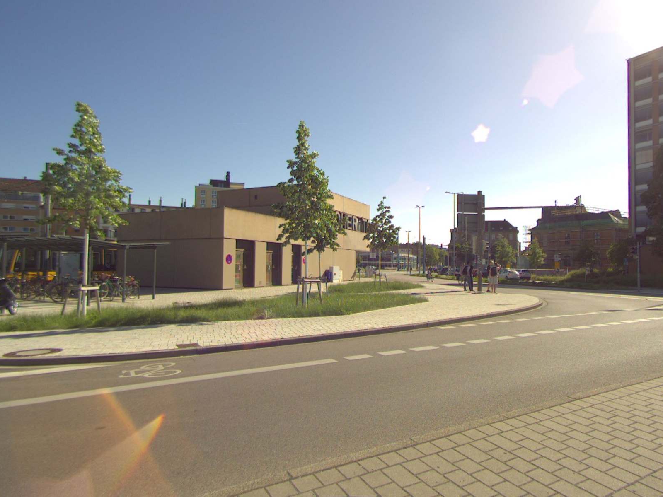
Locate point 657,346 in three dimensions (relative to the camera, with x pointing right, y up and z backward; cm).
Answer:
(567, -165, -680)

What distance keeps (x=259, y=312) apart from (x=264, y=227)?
15.8m

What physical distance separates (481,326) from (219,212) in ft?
58.2

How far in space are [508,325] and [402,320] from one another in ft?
8.14

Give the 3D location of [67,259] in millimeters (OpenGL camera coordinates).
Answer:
(-15285, -645, -24491)

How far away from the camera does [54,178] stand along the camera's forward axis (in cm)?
1164

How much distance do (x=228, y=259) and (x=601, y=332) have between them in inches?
776

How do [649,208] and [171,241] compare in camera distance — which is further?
[649,208]

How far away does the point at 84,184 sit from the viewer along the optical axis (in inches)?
441

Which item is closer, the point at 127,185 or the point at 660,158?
the point at 127,185

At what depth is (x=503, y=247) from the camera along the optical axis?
2953 inches

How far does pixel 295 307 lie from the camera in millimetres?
12172

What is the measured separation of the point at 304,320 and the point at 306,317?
0.60 m

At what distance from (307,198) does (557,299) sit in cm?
1165

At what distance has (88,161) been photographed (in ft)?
39.1

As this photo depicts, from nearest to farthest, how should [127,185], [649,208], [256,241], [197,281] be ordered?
1. [127,185]
2. [197,281]
3. [256,241]
4. [649,208]

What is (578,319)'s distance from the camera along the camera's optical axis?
10.3m

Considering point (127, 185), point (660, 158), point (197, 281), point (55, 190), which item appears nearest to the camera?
point (55, 190)

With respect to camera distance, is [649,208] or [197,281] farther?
[649,208]

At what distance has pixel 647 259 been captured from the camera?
57.8 metres

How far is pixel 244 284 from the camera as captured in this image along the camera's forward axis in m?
25.4

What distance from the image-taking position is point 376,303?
570 inches

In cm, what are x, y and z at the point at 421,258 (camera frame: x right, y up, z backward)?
(1684, -176, -7520)
